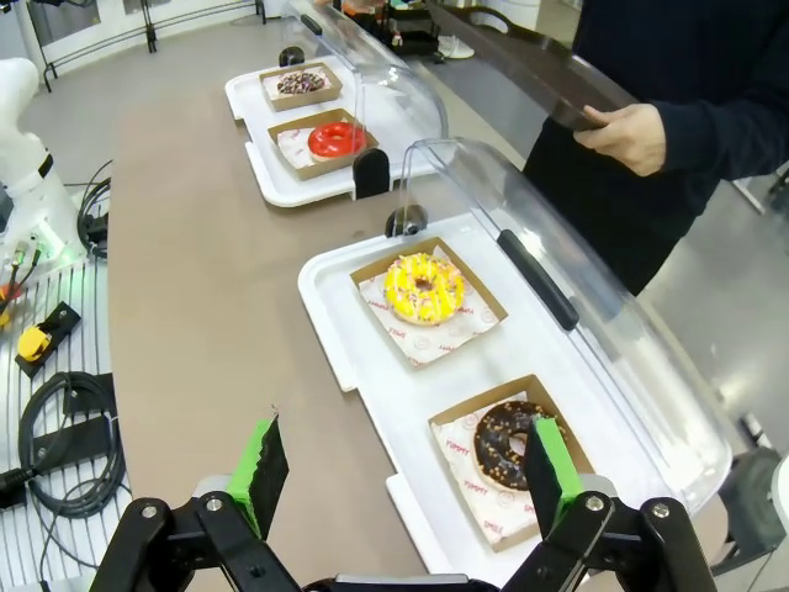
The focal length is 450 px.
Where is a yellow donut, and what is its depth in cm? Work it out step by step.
Position in the image: (423, 284)
Endpoints: (385, 289), (462, 289)
Apparent span = 462 - 385 = 77 px
True span: about 9.0 cm
Distance = focal length * true span / apparent span = 450 * 9.0 / 77 = 52.6 cm
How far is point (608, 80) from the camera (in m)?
0.51
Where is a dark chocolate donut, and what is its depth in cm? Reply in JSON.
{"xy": [508, 419], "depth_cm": 42.1}
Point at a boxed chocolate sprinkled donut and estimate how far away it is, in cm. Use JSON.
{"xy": [502, 511], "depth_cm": 39.1}
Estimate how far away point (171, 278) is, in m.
0.54
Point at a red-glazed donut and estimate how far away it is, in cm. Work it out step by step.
Position in the image: (333, 141)
Endpoints: (308, 145), (364, 134)
Apparent span = sqrt((364 - 308)^2 + (145 - 134)^2) = 57 px
True span: about 8.9 cm
Distance = focal length * true span / apparent span = 450 * 8.9 / 57 = 70.3 cm
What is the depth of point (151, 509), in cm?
8.6
